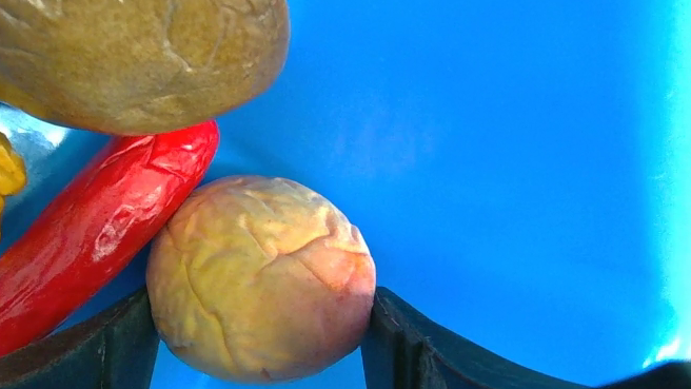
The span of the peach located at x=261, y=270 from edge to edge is 0.062 metres.
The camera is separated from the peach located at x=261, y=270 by 0.113 metres.
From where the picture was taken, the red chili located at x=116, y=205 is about 0.108 metres away.
